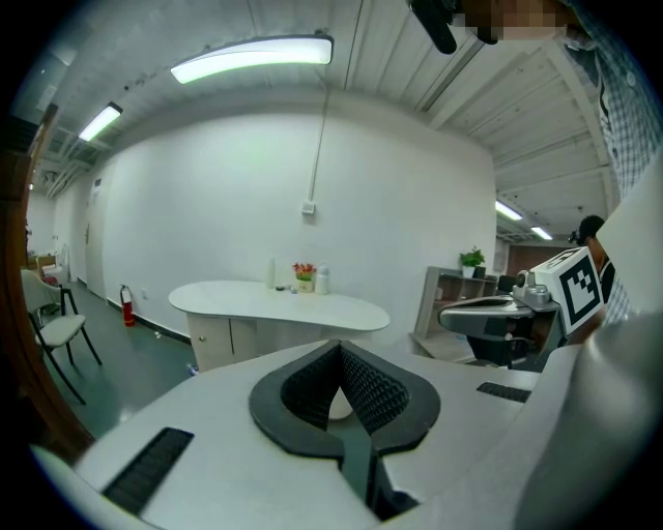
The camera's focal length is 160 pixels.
- Tell me if the spot at (247, 210) is farther away than the spot at (420, 289).
1) No
2) Yes
- 1)
- Tell me how far into the scene the spot at (456, 146) sits, measured from the camera.
1) 112.1 cm
2) 246.1 cm
- 1)
- Please report the distance between the lens and the spot at (199, 285).
1) 78.9 cm
2) 113.8 cm
- 1)
- Camera-to-spot at (361, 154) range?
1) 107.0 cm
2) 230.8 cm
3) 1073.7 cm
4) 497.8 cm
- 1)
- how far between the spot at (420, 289) and the spot at (247, 210)
1) 101.7 cm
2) 150.2 cm
3) 328.1 cm
4) 222.0 cm
- 2)
- Between the spot at (459, 177) and the spot at (456, 146), what's the distance?
1) 4.4 cm
2) 9.0 cm
3) 36.5 cm
4) 18.1 cm
- 3)
- Looking at this photo, what's the depth of the spot at (459, 177)?
1) 115.3 cm
2) 240.0 cm
3) 79.9 cm
4) 166.4 cm
- 1)
- Tell me how far into the scene the spot at (373, 336) sits, measured from the camera.
1) 38.1 cm
2) 121.6 cm
3) 217.2 cm
4) 68.1 cm
- 2)
